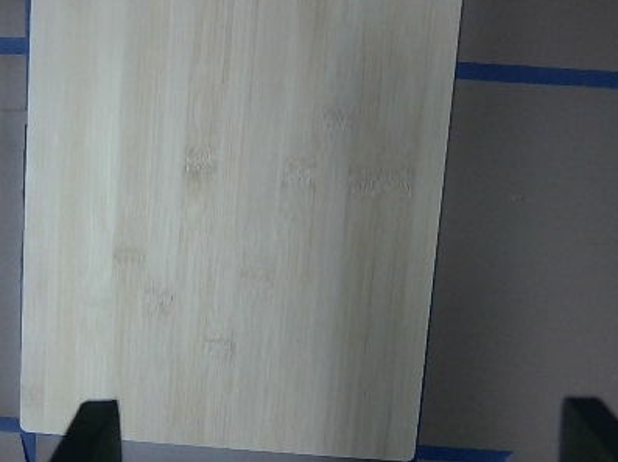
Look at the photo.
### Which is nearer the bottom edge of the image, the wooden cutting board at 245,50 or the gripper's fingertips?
the gripper's fingertips

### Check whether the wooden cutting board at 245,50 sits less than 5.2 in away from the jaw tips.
no

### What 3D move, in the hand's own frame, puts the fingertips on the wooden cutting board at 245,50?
left 1.3 in, up 3.5 in, forward 10.3 in

